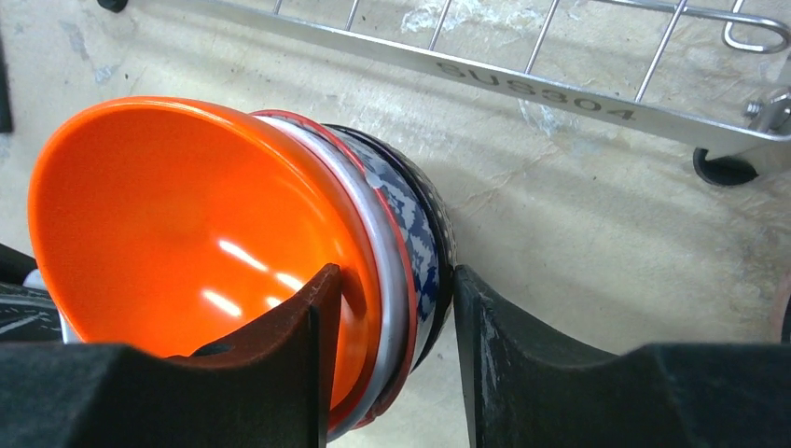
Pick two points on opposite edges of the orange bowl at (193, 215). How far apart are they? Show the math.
Physical size ≈ 10.5 cm
Edge pixels: (30, 191), (378, 283)
Size in pixels = √((378 - 30)² + (283 - 191)²) = 360 px
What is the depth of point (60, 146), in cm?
11.1
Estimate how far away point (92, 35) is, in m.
0.294
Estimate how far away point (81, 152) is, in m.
0.115
